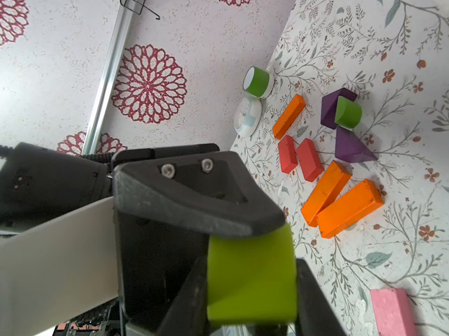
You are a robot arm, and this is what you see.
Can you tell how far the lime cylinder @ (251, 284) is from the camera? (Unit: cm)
8.0 centimetres.
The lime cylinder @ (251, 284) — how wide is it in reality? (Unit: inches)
I'd put it at 1.2 inches.
